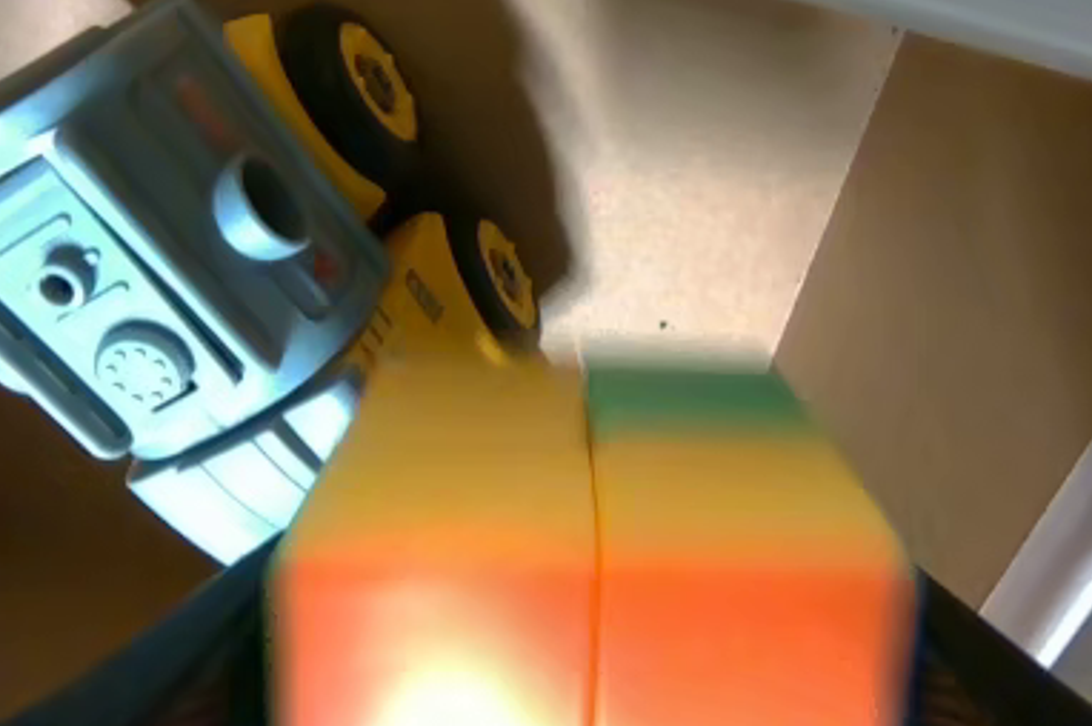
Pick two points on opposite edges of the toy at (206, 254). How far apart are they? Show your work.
Physical size: about 7.9 cm
Opposite edges: (20, 390), (415, 103)
Apparent size = sqrt((415 - 20)^2 + (390 - 103)^2) = 488 px
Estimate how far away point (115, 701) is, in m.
0.065
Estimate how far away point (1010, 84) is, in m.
0.138
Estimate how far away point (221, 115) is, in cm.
12.9
